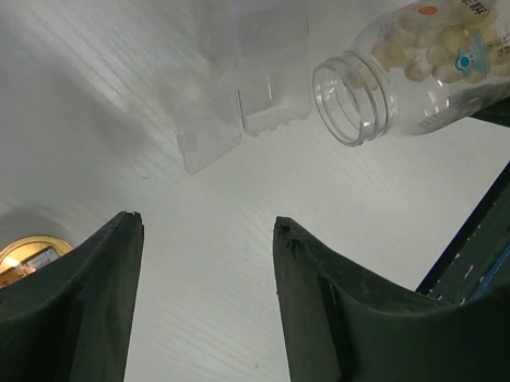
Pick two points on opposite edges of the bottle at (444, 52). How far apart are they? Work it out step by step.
Real size: about 4.7 cm
Endpoints: (422, 0), (470, 114)
Size in pixels = sqrt((470 - 422)^2 + (114 - 0)^2) = 124 px
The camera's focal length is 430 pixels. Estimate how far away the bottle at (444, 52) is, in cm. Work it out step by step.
Depth = focal length * real size / size in pixels = 430 * 4.7 / 124 = 16.3 cm
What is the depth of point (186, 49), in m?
0.195
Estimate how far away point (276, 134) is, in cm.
23.2
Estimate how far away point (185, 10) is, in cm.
18.9
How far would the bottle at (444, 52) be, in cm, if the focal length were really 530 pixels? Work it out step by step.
Depth = focal length * real size / size in pixels = 530 * 4.7 / 124 = 20.1 cm
